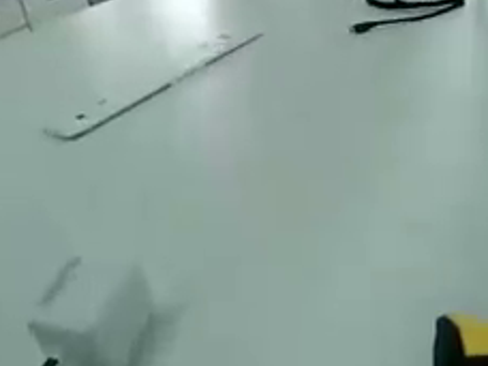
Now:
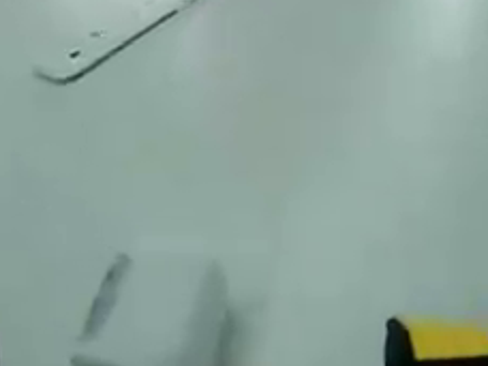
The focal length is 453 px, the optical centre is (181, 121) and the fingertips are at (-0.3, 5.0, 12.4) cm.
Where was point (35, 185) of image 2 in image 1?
[33, 216]
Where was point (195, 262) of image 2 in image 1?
[125, 267]
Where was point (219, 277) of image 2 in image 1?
[141, 281]
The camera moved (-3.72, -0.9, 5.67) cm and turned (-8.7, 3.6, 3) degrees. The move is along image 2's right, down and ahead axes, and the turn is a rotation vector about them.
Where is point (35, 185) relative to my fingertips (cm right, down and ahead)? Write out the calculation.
In image 1: (33, 216)
Lens distortion: too large to triangulate
Depth ≈ 24.3 cm
Right of the camera ≈ -8.2 cm
Down from the camera ≈ 3.6 cm
Offset = (right, down, depth) - fingertips = (-8.2, 3.6, 24.3) - (-0.3, 5.0, 12.4) = (-7.9, -1.4, 11.9) cm
Between the fingers? no
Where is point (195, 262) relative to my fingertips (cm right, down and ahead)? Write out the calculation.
In image 1: (125, 267)
Lens distortion: small
Corrected for the turn = (125, 267) rotated by (8.7, -3.6, -3) degrees = (104, 198)
Disparity in x = 104 - 195 = -91 px
Pixels from centre = 104 - 181 = -77 px
Depth = (focal length * move right - pixels from centre * move ahead) / disparity = (453 * (-3.72) - (-77) * 5.67) / (-91) = (-1685.16 - (-436.59)) / (-91) = -1248.57 / (-91) = 13.7 cm
Right of the camera = (x - centre x) * depth / focal length = (195 - 181) * 13.7 / 453 = 0.4 cm
Down from the camera = (y - centre y) * depth / focal length = (262 - 121) * 13.7 / 453 = 4.3 cm
Offset = (right, down, depth) - fingertips = (0.4, 4.3, 13.7) - (-0.3, 5.0, 12.4) = (0.7, -0.7, 1.3) cm
Between the fingers? maybe
